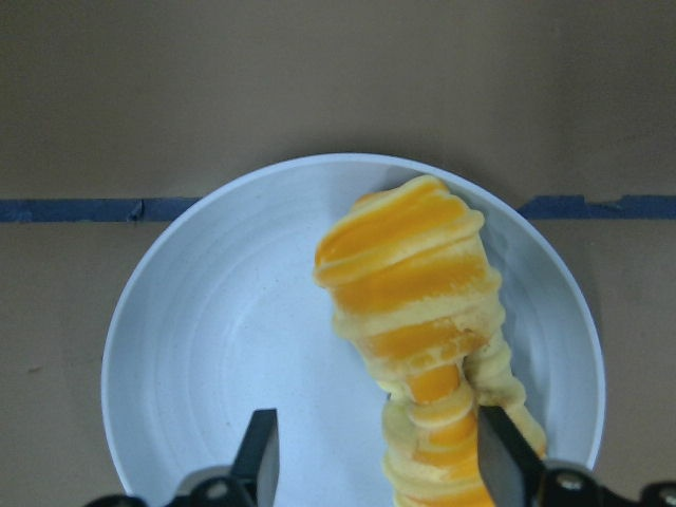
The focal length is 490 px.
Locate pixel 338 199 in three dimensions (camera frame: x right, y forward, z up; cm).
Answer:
(-0.1, 19.7, 2.2)

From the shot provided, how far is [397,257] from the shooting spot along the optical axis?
165 mm

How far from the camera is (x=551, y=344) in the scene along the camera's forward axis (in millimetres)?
197

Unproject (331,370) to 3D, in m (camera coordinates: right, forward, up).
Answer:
(-0.004, 0.217, -0.052)

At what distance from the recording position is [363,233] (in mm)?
169

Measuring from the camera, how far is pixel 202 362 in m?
0.218

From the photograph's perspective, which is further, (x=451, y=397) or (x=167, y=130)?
(x=167, y=130)

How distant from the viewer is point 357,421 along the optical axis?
0.220 m

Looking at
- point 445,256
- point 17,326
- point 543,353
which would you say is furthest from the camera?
point 17,326

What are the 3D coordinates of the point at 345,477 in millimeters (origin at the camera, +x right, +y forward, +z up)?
(3, 224, -102)

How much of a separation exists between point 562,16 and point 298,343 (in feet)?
0.571

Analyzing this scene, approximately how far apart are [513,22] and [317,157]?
0.325 ft

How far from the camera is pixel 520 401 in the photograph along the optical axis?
178mm

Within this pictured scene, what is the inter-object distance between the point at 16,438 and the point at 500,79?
0.272 m

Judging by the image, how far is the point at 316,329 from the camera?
215 mm

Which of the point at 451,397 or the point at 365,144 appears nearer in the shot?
the point at 451,397

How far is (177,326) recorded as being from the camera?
212 millimetres

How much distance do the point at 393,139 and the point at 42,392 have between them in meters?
0.196

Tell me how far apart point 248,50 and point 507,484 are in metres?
0.181

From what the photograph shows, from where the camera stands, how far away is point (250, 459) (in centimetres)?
11.5

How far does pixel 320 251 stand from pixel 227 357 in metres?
0.073

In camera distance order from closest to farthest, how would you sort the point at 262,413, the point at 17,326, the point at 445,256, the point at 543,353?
the point at 262,413
the point at 445,256
the point at 543,353
the point at 17,326
